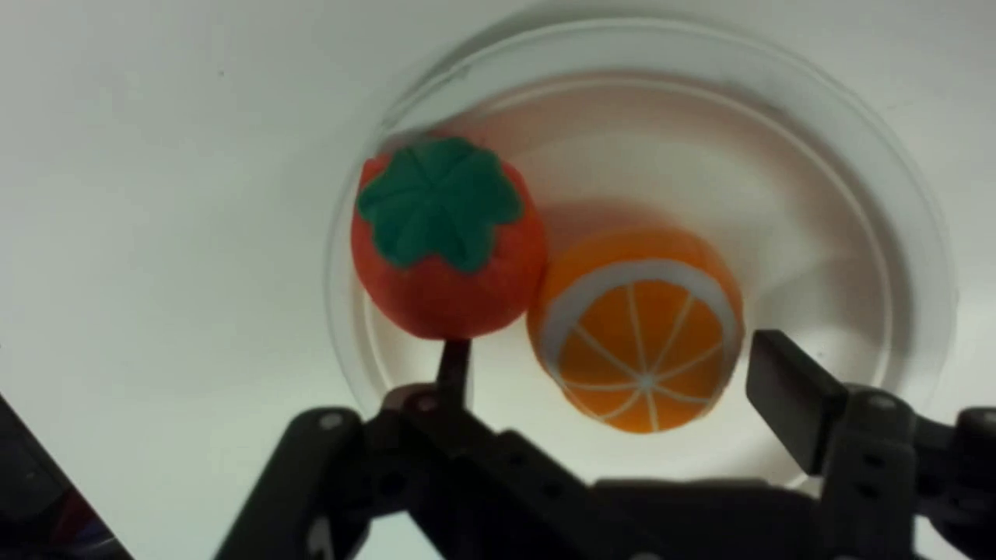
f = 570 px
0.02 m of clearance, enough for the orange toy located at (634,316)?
No

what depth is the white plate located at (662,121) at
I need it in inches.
5.8 in

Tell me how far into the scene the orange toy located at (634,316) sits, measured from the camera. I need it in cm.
13.8 cm

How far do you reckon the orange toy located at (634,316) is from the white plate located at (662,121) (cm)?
5.1 cm

